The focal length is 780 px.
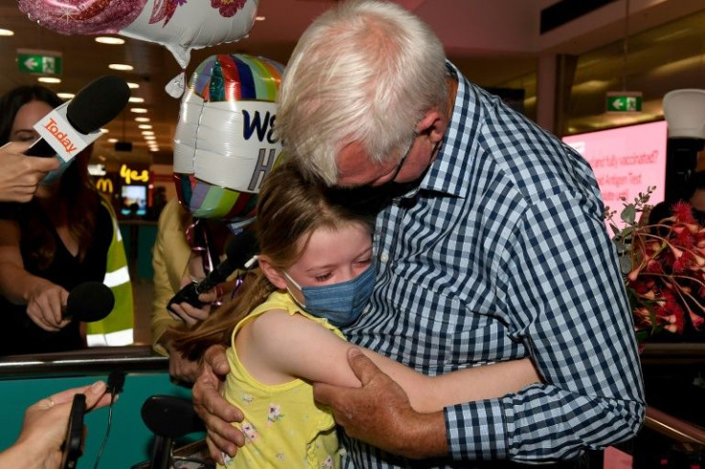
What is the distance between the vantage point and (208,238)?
2.14 meters

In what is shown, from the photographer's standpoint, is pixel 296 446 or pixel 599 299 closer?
pixel 599 299

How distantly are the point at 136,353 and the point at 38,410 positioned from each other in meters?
0.85

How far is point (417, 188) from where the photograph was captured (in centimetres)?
138

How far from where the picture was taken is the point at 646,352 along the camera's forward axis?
7.70 feet

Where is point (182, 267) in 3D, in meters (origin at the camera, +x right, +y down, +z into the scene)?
(-0.53, 0.10, 2.43)

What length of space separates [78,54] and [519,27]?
5824 mm

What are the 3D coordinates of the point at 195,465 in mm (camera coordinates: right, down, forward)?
(-390, 575, 1942)

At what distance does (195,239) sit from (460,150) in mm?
1042

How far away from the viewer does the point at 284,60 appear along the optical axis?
10.9m

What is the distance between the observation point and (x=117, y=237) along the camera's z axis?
112 inches

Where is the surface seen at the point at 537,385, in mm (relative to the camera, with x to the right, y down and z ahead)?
(307, 250, 1293)

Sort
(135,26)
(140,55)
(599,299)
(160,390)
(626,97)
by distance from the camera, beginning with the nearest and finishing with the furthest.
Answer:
(599,299) < (135,26) < (160,390) < (626,97) < (140,55)

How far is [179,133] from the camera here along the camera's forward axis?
6.26 ft

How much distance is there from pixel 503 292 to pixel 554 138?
1.03 ft

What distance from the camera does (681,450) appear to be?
2004 millimetres

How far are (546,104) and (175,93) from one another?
8.83 meters

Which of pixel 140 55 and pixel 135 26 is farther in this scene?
pixel 140 55

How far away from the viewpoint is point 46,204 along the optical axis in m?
2.66

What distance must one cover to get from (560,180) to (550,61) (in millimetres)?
9344

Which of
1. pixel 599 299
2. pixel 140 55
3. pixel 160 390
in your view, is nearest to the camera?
pixel 599 299

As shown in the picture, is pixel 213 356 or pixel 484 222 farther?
pixel 213 356

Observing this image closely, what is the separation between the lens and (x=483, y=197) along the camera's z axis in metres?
1.30
